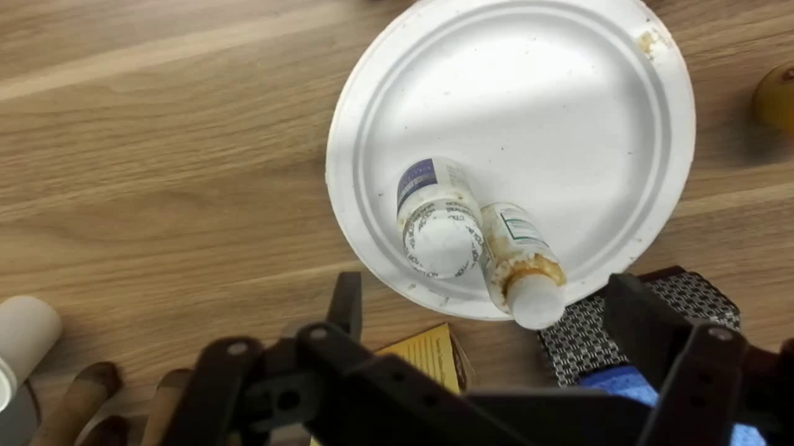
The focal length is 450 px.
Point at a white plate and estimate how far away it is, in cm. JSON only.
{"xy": [533, 88], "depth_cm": 27.2}
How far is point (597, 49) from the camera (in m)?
0.259
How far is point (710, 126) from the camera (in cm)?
28.2
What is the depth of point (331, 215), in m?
0.311
